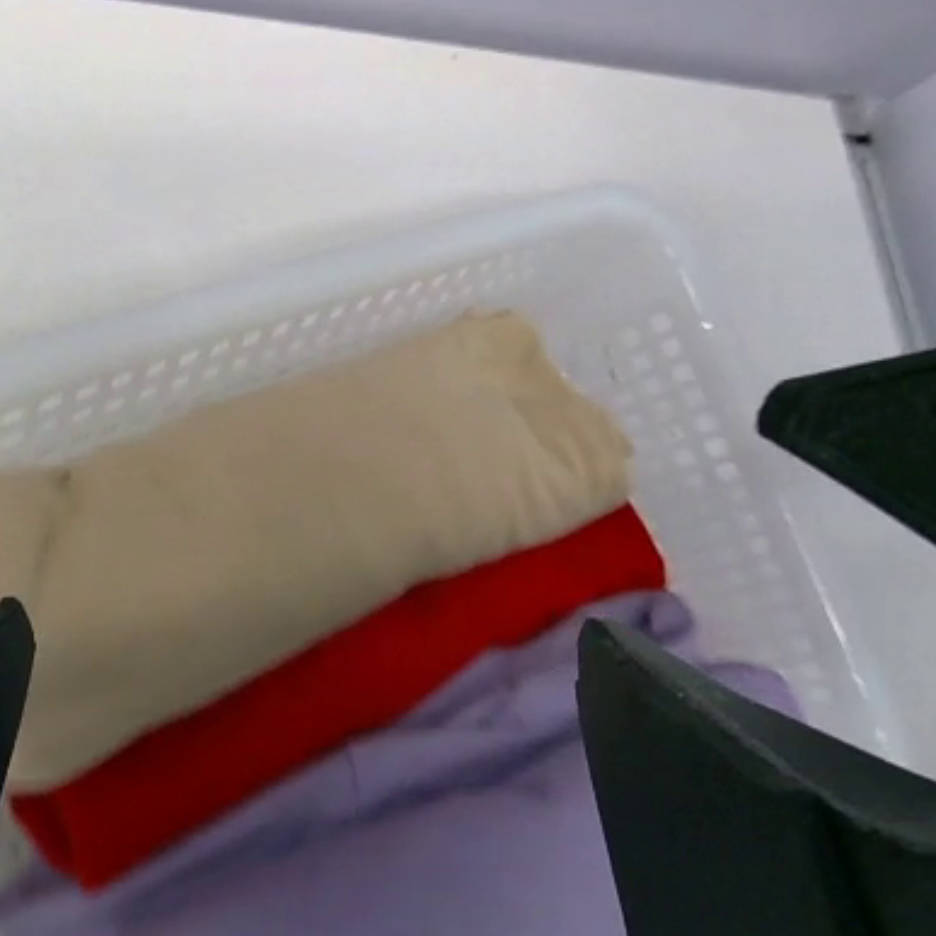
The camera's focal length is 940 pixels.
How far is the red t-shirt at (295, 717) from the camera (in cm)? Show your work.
Physical size ≈ 23.7 cm
Edge pixels: (41, 850), (646, 534)
Apparent size = sqrt((646 - 41)^2 + (850 - 534)^2) = 683 px
Depth = focal length * physical size / apparent size = 940 * 23.7 / 683 = 32.6 cm
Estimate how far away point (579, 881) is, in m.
0.275
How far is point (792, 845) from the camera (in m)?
0.078
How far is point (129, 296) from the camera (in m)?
0.360
